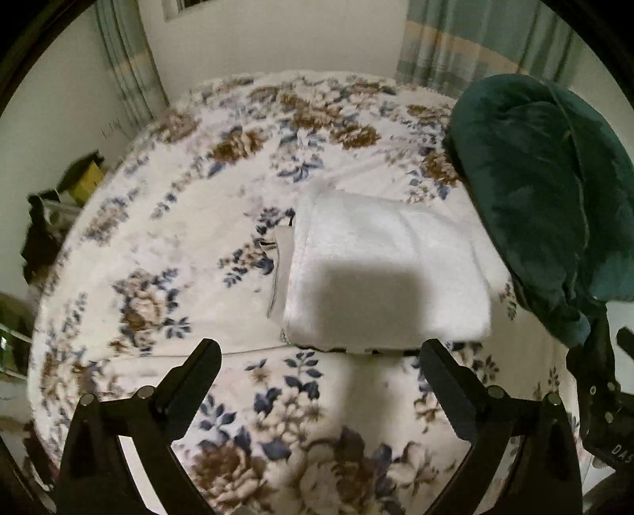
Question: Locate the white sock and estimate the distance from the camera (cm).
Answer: Can't see any white sock.

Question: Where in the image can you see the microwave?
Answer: No microwave visible.

